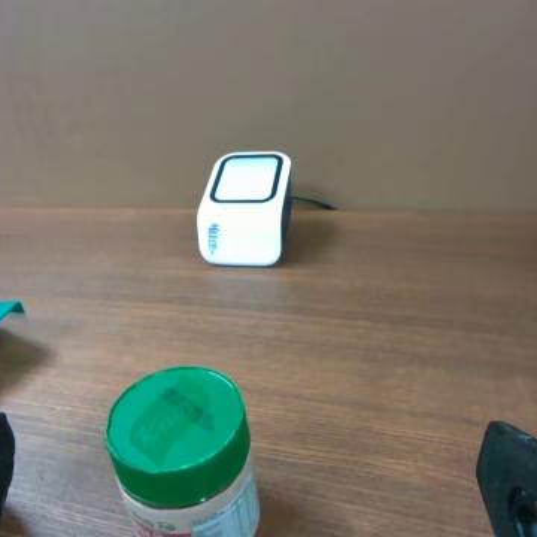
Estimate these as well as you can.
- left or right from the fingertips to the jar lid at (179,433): left
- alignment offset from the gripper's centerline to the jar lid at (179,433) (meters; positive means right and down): [-0.030, 0.085]
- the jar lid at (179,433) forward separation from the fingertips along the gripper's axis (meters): 0.092
